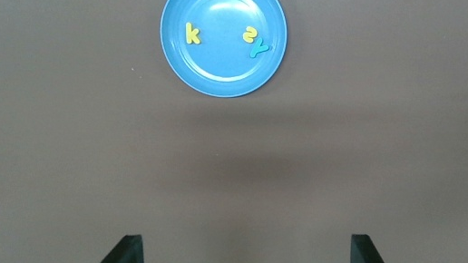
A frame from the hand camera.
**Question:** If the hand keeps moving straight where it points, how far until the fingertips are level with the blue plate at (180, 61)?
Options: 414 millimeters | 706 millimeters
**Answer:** 414 millimeters

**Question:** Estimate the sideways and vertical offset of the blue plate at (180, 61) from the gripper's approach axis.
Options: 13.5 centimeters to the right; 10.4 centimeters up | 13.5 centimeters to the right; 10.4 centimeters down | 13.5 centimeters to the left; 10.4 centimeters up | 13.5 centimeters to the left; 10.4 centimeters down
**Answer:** 13.5 centimeters to the left; 10.4 centimeters up

